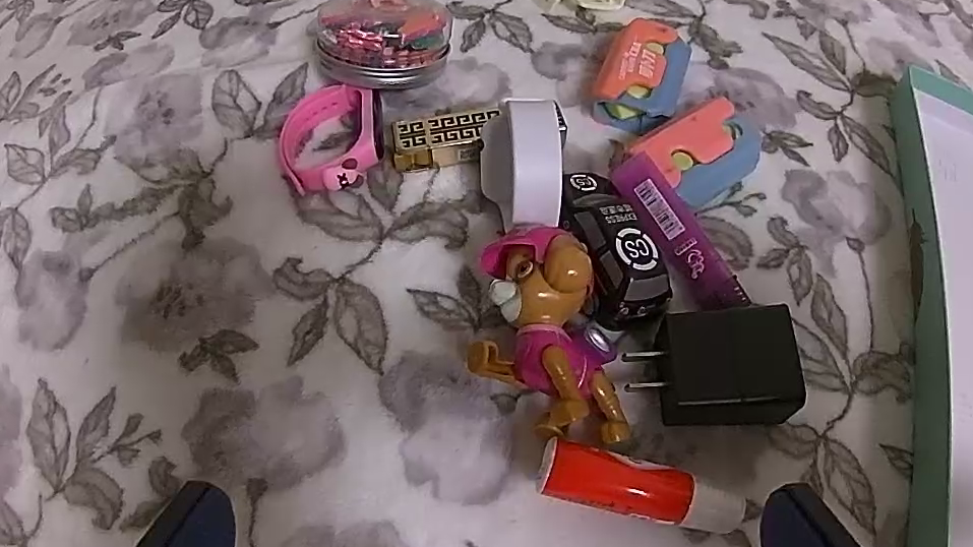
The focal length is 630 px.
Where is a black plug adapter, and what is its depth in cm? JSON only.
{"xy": [725, 365], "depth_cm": 21.4}
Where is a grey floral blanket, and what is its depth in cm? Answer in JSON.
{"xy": [47, 287], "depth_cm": 25.7}
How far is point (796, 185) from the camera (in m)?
0.28
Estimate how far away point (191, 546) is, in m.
0.09
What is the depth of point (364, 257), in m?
0.26
